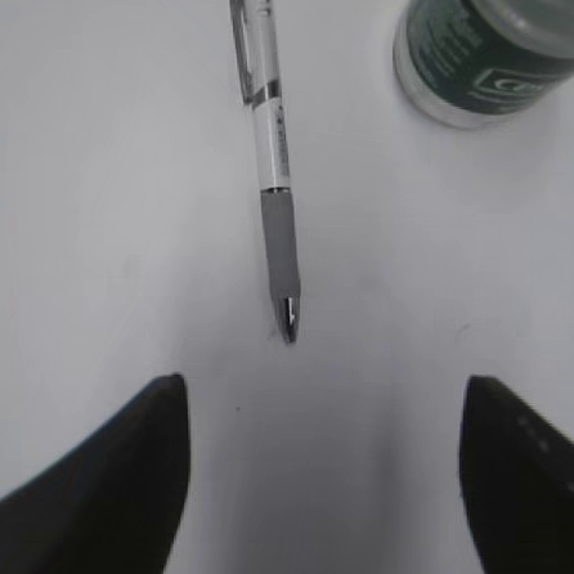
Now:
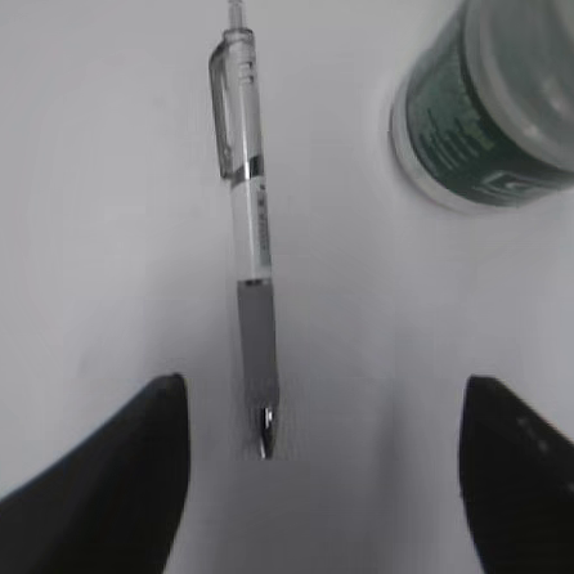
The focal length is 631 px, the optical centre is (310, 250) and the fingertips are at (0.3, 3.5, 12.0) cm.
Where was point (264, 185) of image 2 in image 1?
[282, 106]
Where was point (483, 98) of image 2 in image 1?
out of view
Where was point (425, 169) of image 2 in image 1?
[426, 84]
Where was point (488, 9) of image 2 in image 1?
out of view
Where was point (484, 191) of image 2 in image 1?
[479, 95]
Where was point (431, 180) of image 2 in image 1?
[433, 96]
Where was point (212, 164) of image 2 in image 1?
[235, 93]
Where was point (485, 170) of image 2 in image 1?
[477, 70]
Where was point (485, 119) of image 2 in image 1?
[474, 15]
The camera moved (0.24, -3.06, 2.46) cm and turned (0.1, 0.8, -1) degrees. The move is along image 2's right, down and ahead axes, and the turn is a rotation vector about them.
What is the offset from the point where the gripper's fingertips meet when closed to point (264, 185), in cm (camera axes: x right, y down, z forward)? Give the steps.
Same point in image 1: (282, 106)
Lens distortion: small
Corrected for the turn = (282, 106) rotated by (-0.1, -0.8, 1) degrees = (276, 107)
Shift in y = 107 - 185 = -78 px
Pixels from centre = 107 - 250 = -143 px
Depth = (focal length * move down - pixels from centre * move ahead) / shift = (631 * (-3.06) - (-143) * 2.46) / (-78) = (-1930.86 - (-351.78)) / (-78) = -1579.08 / (-78) = 20.2 cm
Right of the camera = (x - centre x) * depth / focal length = (264 - 310) * 20.2 / 631 = -1.5 cm
Down from the camera = (y - centre y) * depth / focal length = (185 - 250) * 20.2 / 631 = -2.1 cm
Offset = (right, down, depth) - fingertips = (-1.5, -2.1, 20.2) - (0.3, 3.5, 12.0) = (-1.8, -5.6, 8.2) cm
Is that point where the fingertips would close? no
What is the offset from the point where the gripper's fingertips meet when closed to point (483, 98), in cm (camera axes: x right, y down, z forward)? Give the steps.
Same point in image 1: out of view, so can't triangulate
Depth by eye ~ 13.7 cm
Right of the camera = (x - centre x) * depth / focal length = (483 - 310) * 13.7 / 631 = 3.8 cm
Down from the camera = (y - centre y) * depth / focal length = (98 - 250) * 13.7 / 631 = -3.3 cm
Offset = (right, down, depth) - fingertips = (3.8, -3.3, 13.7) - (0.3, 3.5, 12.0) = (3.5, -6.8, 1.7) cm
Is that point where the fingertips would close? no
